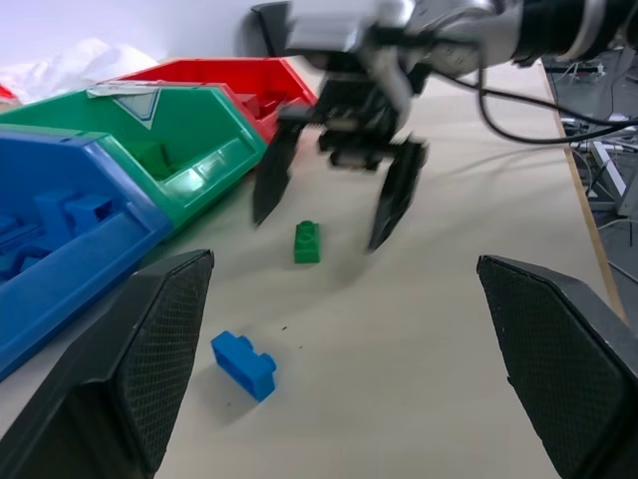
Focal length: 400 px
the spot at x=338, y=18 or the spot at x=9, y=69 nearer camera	spot at x=338, y=18
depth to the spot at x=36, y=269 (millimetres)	172
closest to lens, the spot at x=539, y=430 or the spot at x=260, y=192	spot at x=539, y=430
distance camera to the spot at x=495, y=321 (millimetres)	95
